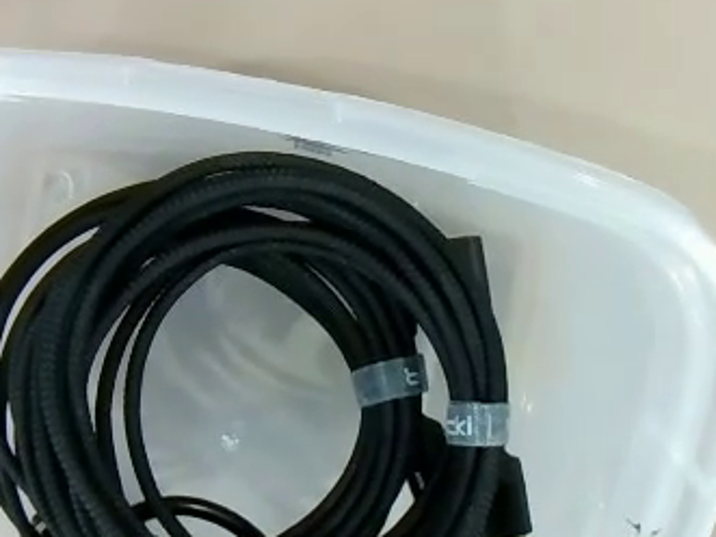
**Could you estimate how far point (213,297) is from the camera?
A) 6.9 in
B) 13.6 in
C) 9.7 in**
C)

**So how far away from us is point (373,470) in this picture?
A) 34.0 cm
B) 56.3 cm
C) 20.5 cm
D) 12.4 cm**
C)

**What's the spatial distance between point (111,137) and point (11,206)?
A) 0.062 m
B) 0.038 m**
B)

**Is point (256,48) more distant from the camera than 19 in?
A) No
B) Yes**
A)

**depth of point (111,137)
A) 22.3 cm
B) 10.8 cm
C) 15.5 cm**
A)

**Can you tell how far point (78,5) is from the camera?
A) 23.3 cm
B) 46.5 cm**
A)

